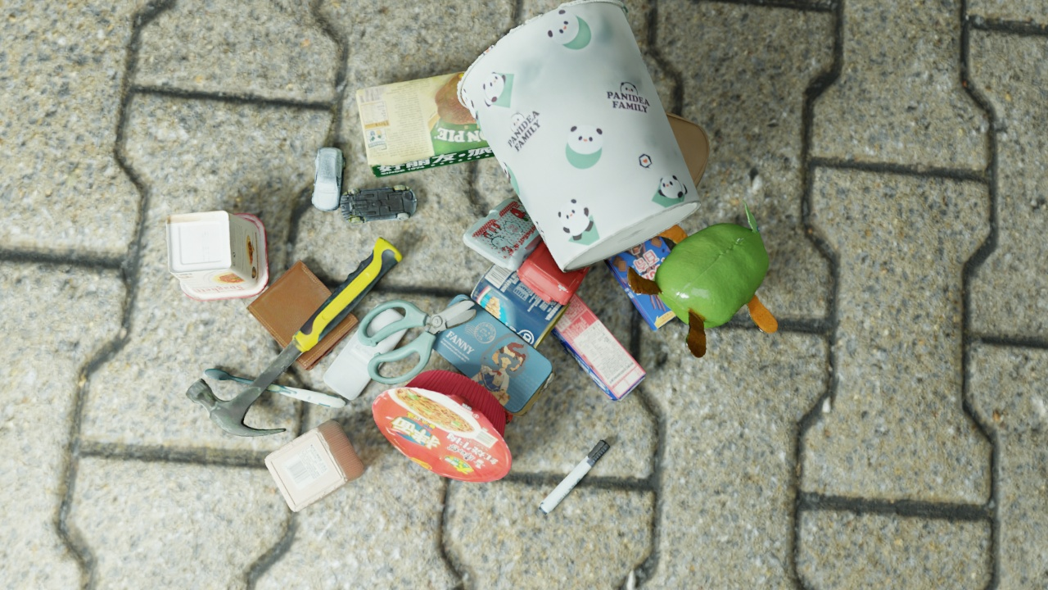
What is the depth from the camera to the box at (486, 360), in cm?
101.1
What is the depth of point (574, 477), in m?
1.025
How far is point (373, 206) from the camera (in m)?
1.036
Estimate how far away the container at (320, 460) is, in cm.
96.4
